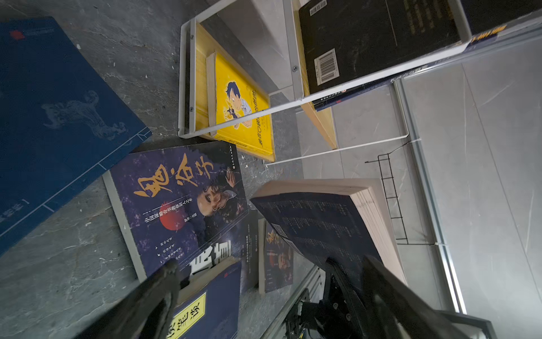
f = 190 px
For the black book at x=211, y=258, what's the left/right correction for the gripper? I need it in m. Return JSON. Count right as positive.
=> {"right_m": -0.095}
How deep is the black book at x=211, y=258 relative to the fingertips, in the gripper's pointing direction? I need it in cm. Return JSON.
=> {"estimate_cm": 14.4}
